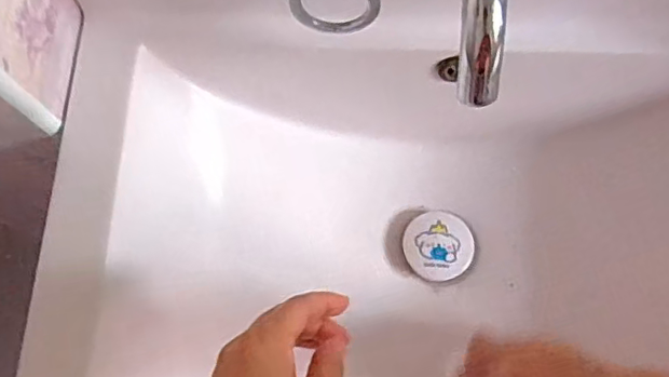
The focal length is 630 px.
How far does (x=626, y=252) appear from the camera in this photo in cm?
53.1

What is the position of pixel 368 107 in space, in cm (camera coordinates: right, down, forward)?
(3.2, -7.6, 58.4)

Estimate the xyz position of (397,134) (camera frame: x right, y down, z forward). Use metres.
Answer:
(0.059, -0.051, 0.587)

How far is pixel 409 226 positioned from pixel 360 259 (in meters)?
0.05

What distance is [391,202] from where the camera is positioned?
1.933 ft

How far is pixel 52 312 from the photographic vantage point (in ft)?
1.42

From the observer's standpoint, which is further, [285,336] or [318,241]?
[318,241]

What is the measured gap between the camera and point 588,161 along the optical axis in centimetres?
55.1

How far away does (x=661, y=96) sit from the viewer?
1.696ft

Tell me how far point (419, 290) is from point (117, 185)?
0.908ft

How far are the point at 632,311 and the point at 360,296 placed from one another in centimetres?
22.6

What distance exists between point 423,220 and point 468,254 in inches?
1.98

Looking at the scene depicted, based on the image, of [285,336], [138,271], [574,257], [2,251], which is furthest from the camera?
[2,251]

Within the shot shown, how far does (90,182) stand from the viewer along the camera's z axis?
1.512 ft

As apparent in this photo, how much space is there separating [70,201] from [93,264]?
0.05 metres

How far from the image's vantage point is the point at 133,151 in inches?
18.83

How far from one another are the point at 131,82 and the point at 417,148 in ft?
0.85

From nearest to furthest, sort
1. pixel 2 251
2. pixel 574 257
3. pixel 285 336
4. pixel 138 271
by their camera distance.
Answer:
pixel 285 336, pixel 138 271, pixel 574 257, pixel 2 251

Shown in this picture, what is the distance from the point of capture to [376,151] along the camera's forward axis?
23.14 inches

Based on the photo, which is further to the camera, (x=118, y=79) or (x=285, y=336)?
(x=118, y=79)

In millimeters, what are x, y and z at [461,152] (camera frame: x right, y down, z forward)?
(118, -33, 585)

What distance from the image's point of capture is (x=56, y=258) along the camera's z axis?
0.44 m

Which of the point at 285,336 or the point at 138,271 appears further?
the point at 138,271
